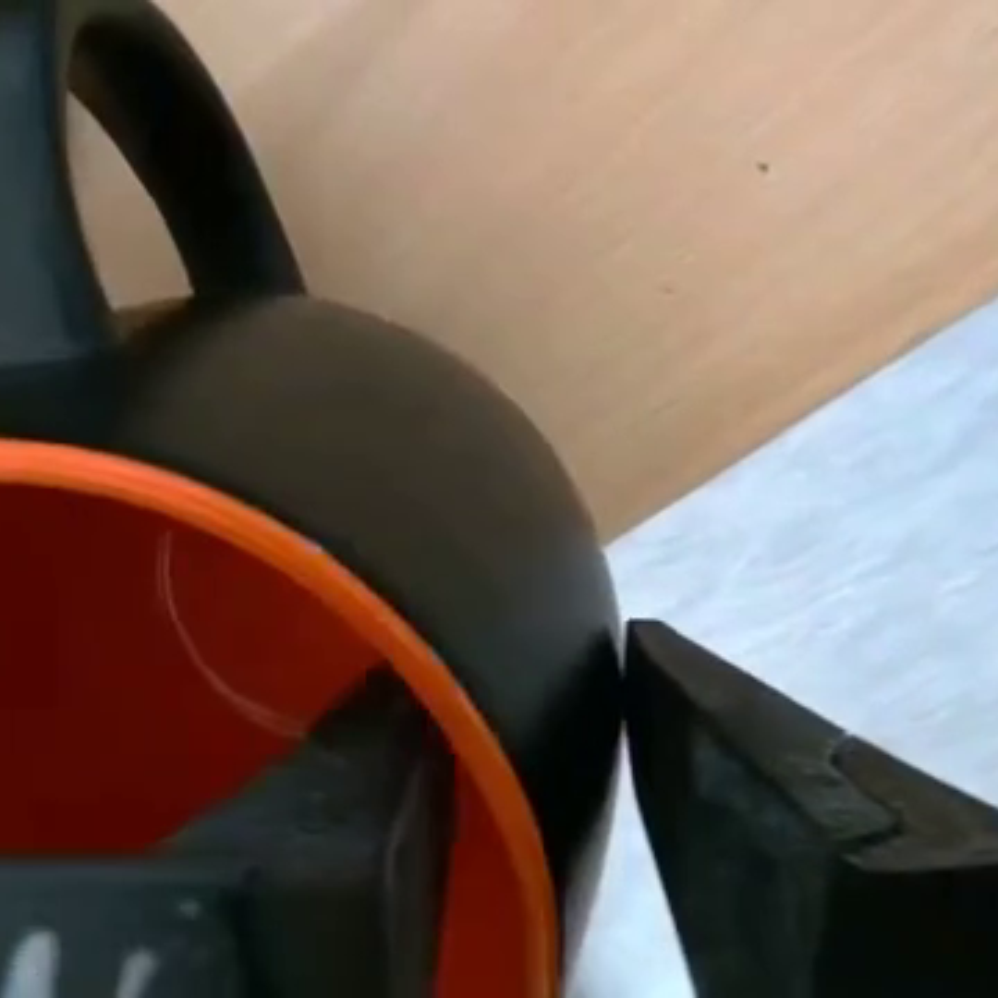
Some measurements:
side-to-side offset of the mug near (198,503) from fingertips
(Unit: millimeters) Best guess: 30 millimeters left.
